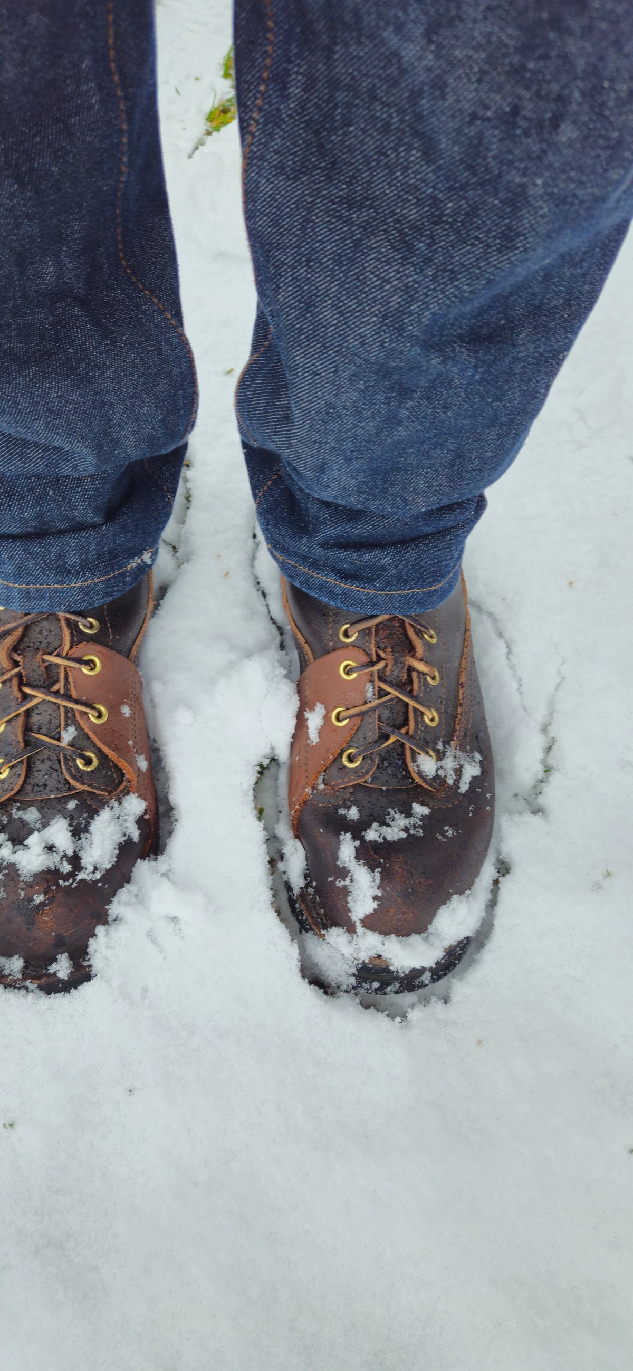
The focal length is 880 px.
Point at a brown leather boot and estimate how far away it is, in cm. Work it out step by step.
Location: (386, 772)
Endpoints: (382, 616), (395, 986)
Apparent size = √((395 − 382)² + (986 − 616)²) = 370 px
True size ≈ 18.9 cm
Depth = focal length × true size / apparent size = 880 × 18.9 / 370 = 45.0 cm
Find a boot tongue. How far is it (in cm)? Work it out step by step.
Location: (42, 709)
Endpoints: (40, 619), (44, 790)
Apparent size = √((44 − 40)² + (790 − 619)²) = 171 px
True size ≈ 8.6 cm
Depth = focal length × true size / apparent size = 880 × 8.6 / 171 = 44.3 cm
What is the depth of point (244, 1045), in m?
0.43
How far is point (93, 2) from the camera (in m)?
0.28
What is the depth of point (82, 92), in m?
0.29
